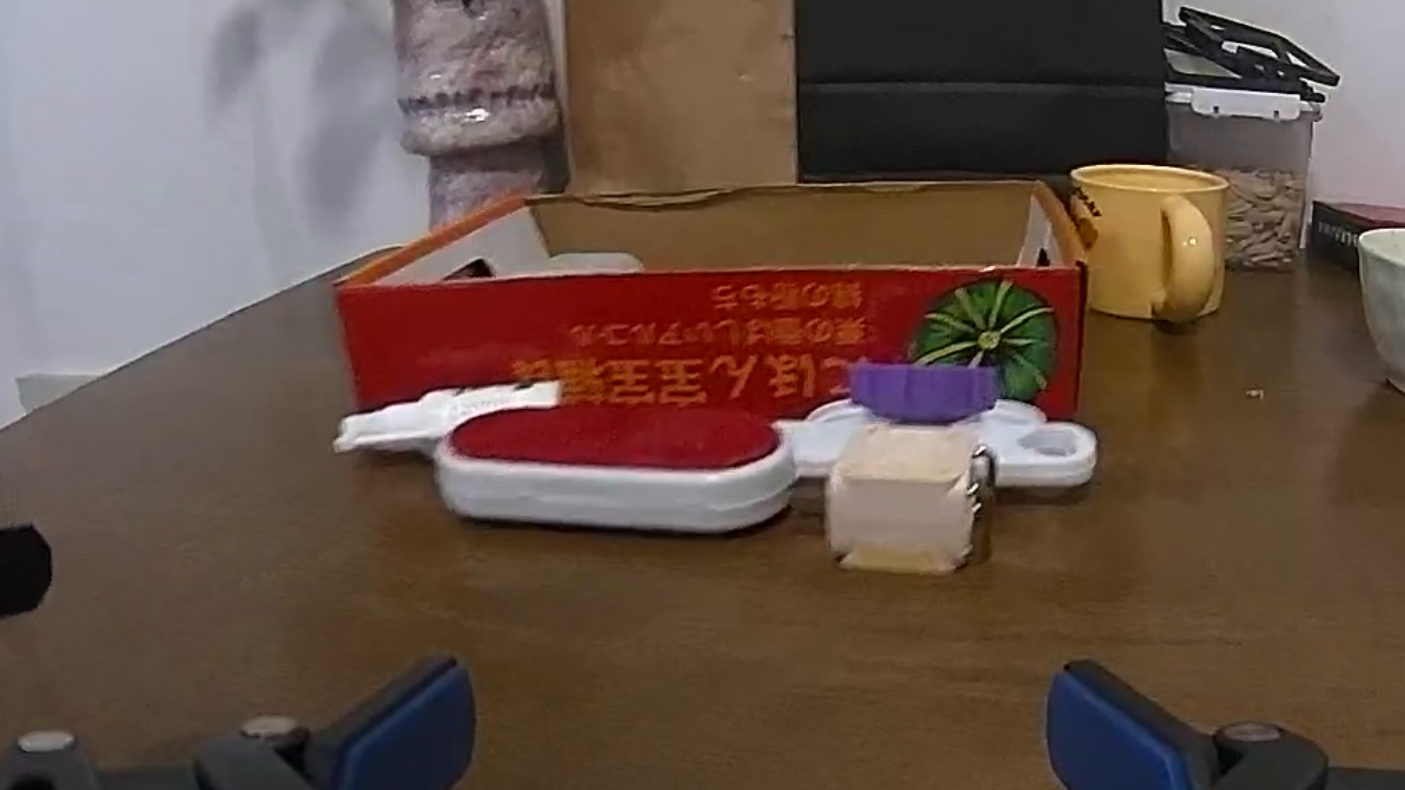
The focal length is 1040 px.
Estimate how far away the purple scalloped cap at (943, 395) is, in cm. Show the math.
Physical size ≈ 5.4 cm
Opposite edges: (849, 392), (997, 397)
Size in the image = √((997 − 849)² + (397 − 392)²) = 148 px
Distance = focal length × physical size ÷ size in the image = 1040 × 5.4 ÷ 148 = 37.9 cm
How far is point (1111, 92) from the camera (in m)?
0.634
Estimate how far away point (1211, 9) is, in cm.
69.3
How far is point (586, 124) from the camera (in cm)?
81.0
